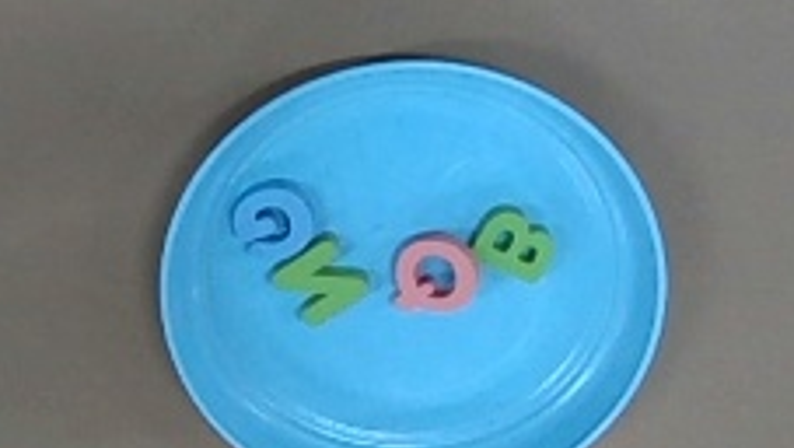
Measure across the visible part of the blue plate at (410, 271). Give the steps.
Real size ≈ 19.8 cm
Opposite edges: (162, 285), (666, 285)
Apparent size = 666 - 162 = 504 px
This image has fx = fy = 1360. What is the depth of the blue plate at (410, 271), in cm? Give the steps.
Depth = focal length × real size / apparent size = 1360 × 19.8 / 504 = 53.4 cm
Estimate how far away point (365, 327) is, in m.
0.563
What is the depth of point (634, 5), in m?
0.515
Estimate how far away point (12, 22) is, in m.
0.531
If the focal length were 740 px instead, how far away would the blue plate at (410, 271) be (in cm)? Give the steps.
Depth = focal length × real size / apparent size = 740 × 19.8 / 504 = 29.1 cm
